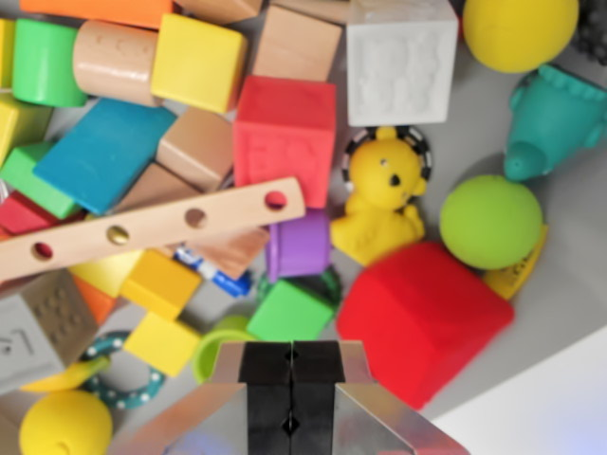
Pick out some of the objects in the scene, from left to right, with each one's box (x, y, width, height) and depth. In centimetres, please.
- green wooden block: [0, 142, 81, 77], 28.6 cm
- wooden strip with holes: [0, 177, 305, 105], 29.8 cm
- yellow wooden block: [0, 93, 52, 73], 29.4 cm
- yellow wooden block: [0, 19, 15, 69], 27.3 cm
- red cube: [0, 191, 61, 44], 30.8 cm
- gray cube: [0, 270, 98, 124], 29.9 cm
- yellow ball: [20, 391, 92, 64], 34.3 cm
- blue wooden block: [34, 99, 142, 115], 28.7 cm
- yellow wooden block: [69, 250, 74, 48], 33.3 cm
- yellow wooden block: [120, 250, 82, 70], 32.1 cm
- yellow wooden block: [123, 313, 78, 64], 35.2 cm
- yellow wooden block: [152, 14, 95, 99], 26.8 cm
- red cube: [233, 76, 103, 133], 25.2 cm
- green wooden block: [248, 280, 87, 62], 33.2 cm
- yellow bear toy: [331, 127, 98, 139], 29.5 cm
- red cube: [337, 243, 177, 167], 27.5 cm
- white cube: [347, 0, 112, 126], 25.6 cm
- green ball: [440, 175, 103, 95], 28.7 cm
- yellow ball: [463, 0, 116, 73], 26.2 cm
- teal rubber toy: [505, 65, 102, 117], 27.7 cm

